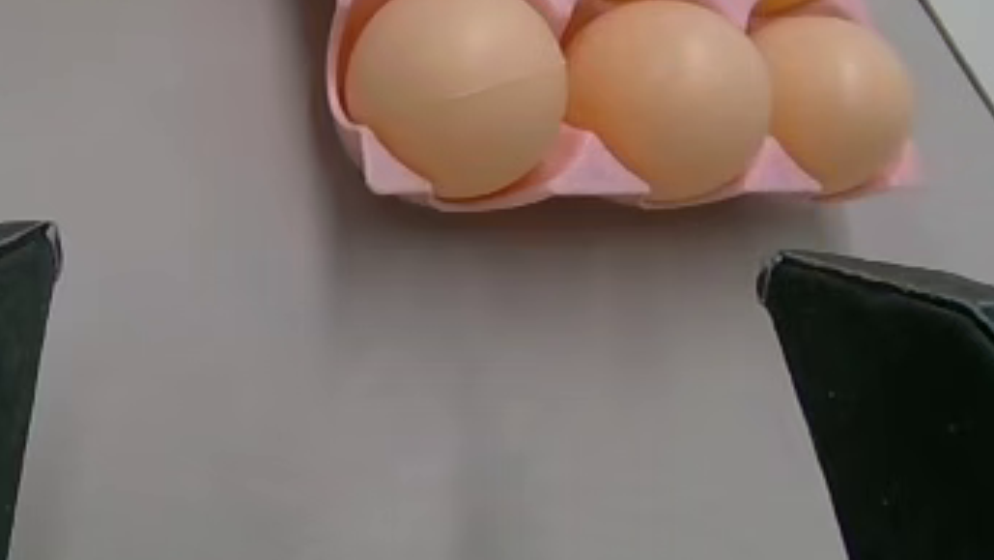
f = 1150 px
I'm about to grab the egg at (456, 79). How wide is it in inches? Tell me briefly.
Answer: Roughly 1.5 in.
What's the distance to the egg at (456, 79) from the camera position in inches? Tell me briefly.
Answer: About 7.5 in.
